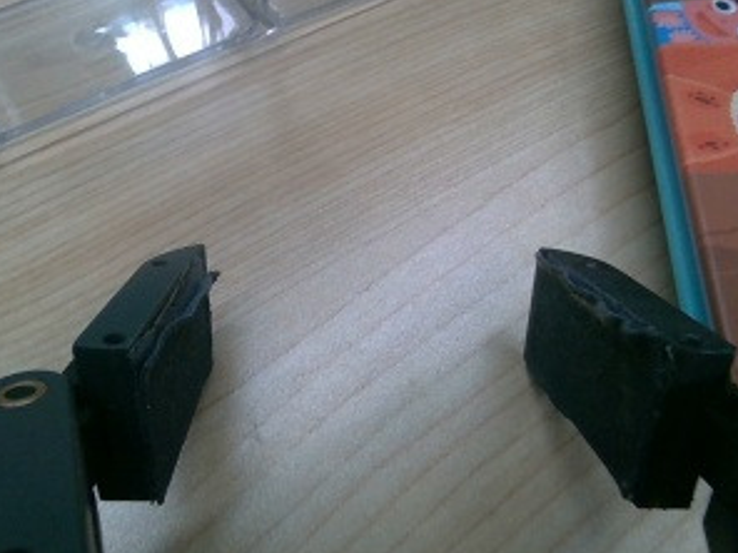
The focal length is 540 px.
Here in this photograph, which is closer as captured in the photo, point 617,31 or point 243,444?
point 243,444

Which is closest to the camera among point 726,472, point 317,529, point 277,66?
point 726,472

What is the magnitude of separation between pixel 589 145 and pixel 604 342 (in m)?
0.076

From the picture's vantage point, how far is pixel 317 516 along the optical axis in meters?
0.092

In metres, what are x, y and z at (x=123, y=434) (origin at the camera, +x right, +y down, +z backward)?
(-0.030, 0.020, -0.064)

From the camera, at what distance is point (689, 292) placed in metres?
0.101

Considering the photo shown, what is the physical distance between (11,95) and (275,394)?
0.105 m

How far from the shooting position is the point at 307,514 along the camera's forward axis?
0.092 metres

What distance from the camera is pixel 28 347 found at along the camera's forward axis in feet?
0.330

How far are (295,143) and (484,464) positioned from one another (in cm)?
8.2

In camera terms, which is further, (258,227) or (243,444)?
(258,227)

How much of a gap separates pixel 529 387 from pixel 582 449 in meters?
0.014

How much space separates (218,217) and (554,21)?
111 millimetres

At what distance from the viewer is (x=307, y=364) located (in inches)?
4.11

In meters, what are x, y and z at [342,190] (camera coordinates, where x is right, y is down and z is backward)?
(-0.006, -0.020, -0.124)

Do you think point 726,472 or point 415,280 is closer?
point 726,472

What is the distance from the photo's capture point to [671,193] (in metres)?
0.110

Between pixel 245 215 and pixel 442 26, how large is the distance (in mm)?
81

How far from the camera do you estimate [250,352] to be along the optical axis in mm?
105

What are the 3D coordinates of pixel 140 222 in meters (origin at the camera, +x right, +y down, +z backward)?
(-0.051, -0.012, -0.116)

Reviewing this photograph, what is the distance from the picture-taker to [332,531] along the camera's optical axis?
0.091m

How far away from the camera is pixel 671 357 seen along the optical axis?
65mm

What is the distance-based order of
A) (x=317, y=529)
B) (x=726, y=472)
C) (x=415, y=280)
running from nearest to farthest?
(x=726, y=472) → (x=317, y=529) → (x=415, y=280)
